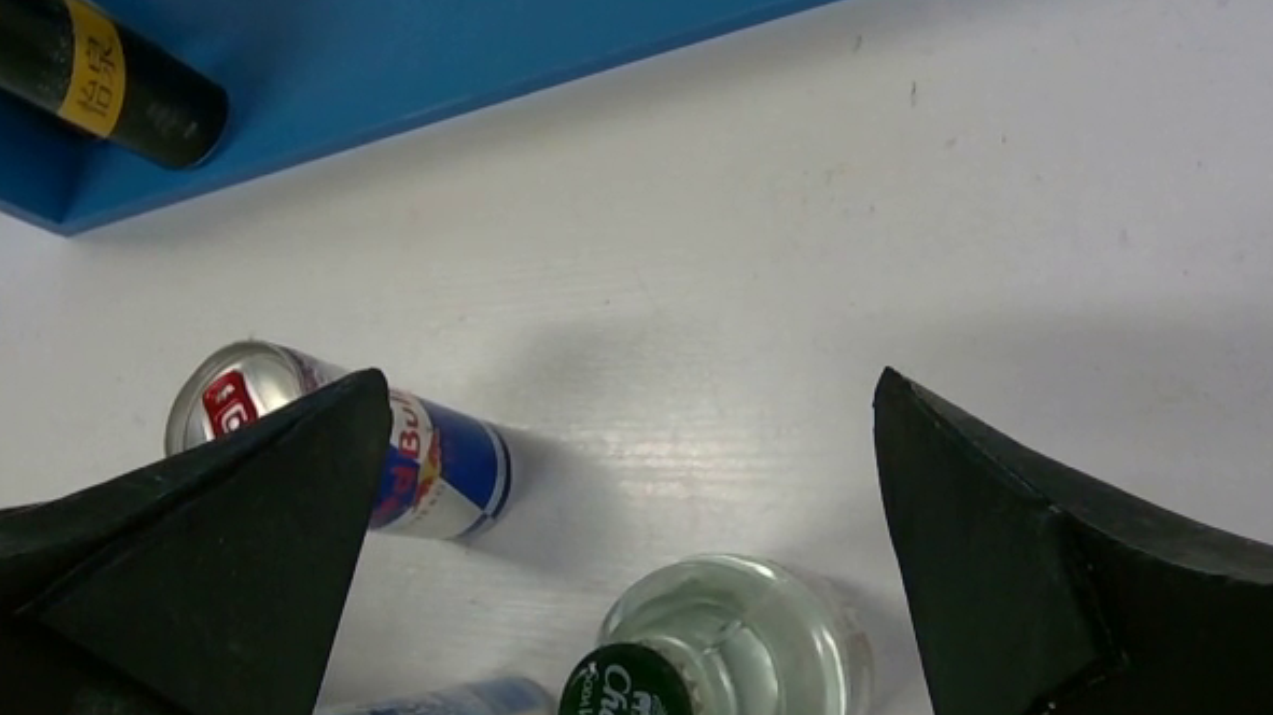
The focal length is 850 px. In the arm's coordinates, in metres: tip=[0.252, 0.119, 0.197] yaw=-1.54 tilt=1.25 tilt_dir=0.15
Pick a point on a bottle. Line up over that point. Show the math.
Bottle: at (718, 694)
Spot straight below the gripper: (820, 506)
Error right in the picture: about 0.003 m
Error up in the picture: about -0.052 m
Picture right, in the arm's axes = (cos(yaw), sin(yaw)) = (cos(-1.54), sin(-1.54)) = (0.031, -1.000)
Picture up, in the arm's axes = (-sin(yaw), cos(yaw)) = (1.000, 0.031)
Move = error right * picture right + error up * picture up = 0.003 * (0.031, -1.000) + (-0.052) * (1.000, 0.031) = (-0.052, -0.005) m
Target = tip + move = (0.252, 0.119) + (-0.052, -0.005) = (0.200, 0.114) m
Distance to move = sqrt((-0.052)^2 + (-0.005)^2) = 0.052 m
Lined up before the move (within 0.02 m)? 0.052 >= 0.02, so no
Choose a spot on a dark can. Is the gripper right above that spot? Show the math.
Dark can: at (24, 31)
Spot straight below the gripper: (820, 506)
Error right in the picture: about -0.309 m
Error up in the picture: about 0.199 m
Picture right, in the arm's axes = (cos(yaw), sin(yaw)) = (cos(-1.54), sin(-1.54)) = (0.031, -1.000)
Picture up, in the arm's axes = (-sin(yaw), cos(yaw)) = (1.000, 0.031)
Move = error right * picture right + error up * picture up = -0.309 * (0.031, -1.000) + 0.199 * (1.000, 0.031) = (0.189, 0.315) m
Target = tip + move = (0.252, 0.119) + (0.189, 0.315) = (0.441, 0.434) m
Distance to move = sqrt(0.189^2 + 0.315^2) = 0.367 m
Lined up (within 0.02 m)? 0.367 >= 0.02, so no
